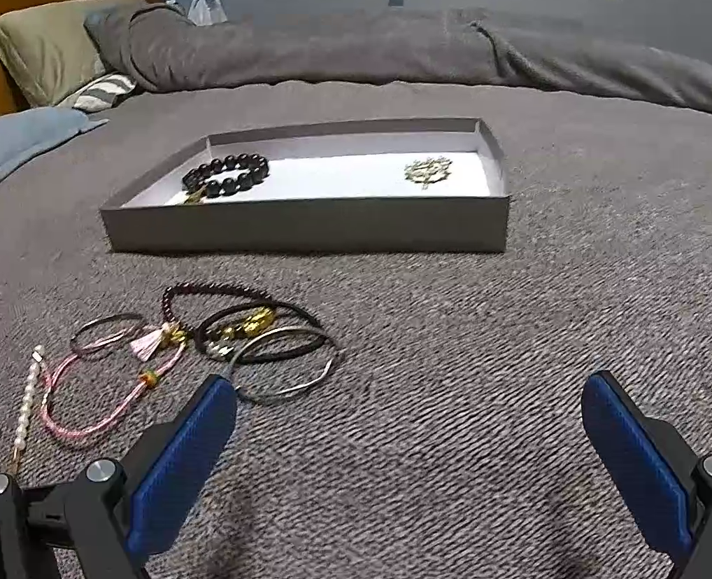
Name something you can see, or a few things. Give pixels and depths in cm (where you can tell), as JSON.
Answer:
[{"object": "grey tray", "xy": [305, 227], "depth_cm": 25.9}, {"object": "grey bed cover", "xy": [654, 291], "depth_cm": 18.7}, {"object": "black bead bracelet", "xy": [226, 174]}]

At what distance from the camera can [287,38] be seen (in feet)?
2.885

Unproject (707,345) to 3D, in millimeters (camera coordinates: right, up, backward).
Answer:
(156, -29, -145)

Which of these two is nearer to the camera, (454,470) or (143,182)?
(454,470)

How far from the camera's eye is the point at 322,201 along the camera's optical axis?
24.8cm

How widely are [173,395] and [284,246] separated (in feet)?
0.428

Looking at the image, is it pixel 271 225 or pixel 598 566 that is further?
pixel 271 225

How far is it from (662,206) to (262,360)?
12.28 inches

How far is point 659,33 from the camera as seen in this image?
163.6 centimetres

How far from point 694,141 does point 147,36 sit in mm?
1296

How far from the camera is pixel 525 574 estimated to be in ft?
0.333

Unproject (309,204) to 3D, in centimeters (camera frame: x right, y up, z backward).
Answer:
(-2.8, 5.0, -25.0)

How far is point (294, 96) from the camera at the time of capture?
0.716 m

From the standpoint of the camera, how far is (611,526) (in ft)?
0.343

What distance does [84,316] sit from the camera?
0.226 meters

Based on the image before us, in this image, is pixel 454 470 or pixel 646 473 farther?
pixel 454 470

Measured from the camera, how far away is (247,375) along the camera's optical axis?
177mm

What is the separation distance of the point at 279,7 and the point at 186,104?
5.945 feet
